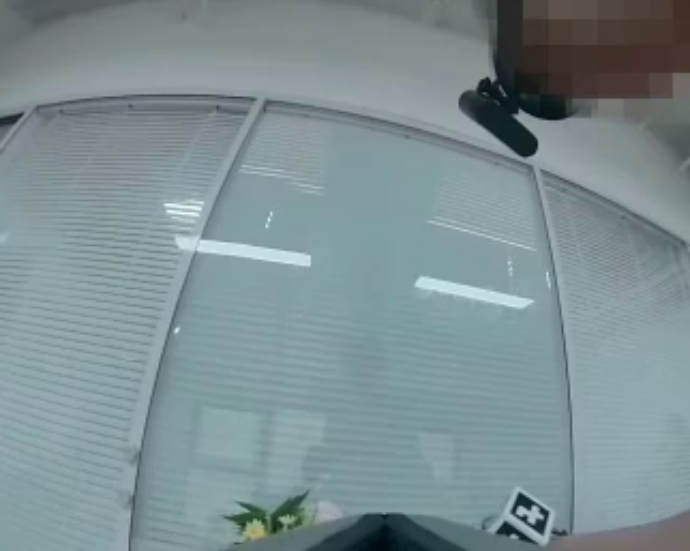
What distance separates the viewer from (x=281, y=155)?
3.525 ft

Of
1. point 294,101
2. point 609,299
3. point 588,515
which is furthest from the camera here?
point 294,101

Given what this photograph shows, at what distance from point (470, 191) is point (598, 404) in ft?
2.694

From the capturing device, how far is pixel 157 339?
0.714 meters

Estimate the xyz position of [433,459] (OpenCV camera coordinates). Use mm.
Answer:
(201, 422, 643)

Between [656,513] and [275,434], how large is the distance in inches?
48.01

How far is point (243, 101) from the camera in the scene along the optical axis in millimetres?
1195

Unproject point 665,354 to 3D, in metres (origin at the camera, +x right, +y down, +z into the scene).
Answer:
(1.228, 0.235, 0.870)

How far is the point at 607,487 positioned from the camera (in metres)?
0.605

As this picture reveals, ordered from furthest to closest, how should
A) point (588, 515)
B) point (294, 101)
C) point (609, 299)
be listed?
point (294, 101)
point (609, 299)
point (588, 515)

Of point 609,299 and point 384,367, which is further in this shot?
point 609,299

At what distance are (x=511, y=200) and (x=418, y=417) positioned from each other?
86.1cm

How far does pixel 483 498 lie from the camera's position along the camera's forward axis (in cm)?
59.8

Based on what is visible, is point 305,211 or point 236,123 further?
point 236,123

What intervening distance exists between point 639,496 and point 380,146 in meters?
1.457

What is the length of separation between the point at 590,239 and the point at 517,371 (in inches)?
28.52

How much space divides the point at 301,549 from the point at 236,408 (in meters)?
0.676

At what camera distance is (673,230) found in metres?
1.266

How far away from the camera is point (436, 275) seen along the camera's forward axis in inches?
35.35

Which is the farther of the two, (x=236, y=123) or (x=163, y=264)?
(x=236, y=123)

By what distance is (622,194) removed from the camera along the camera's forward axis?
129.6 centimetres

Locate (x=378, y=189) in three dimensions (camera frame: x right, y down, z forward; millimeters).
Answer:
(101, -273, 1040)

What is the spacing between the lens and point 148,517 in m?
0.518
